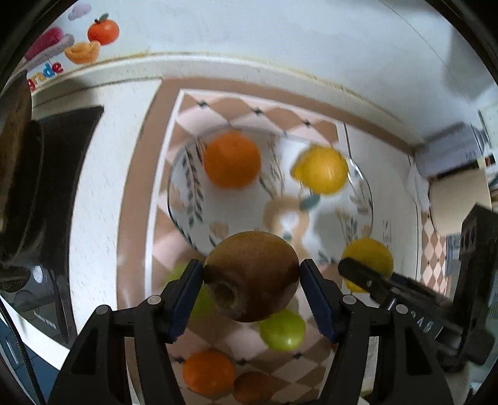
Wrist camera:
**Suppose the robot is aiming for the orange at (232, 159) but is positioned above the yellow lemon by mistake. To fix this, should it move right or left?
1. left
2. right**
1. left

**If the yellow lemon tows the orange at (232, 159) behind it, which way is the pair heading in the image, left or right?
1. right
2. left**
1. right

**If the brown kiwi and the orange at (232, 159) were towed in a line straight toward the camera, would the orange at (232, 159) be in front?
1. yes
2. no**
2. no

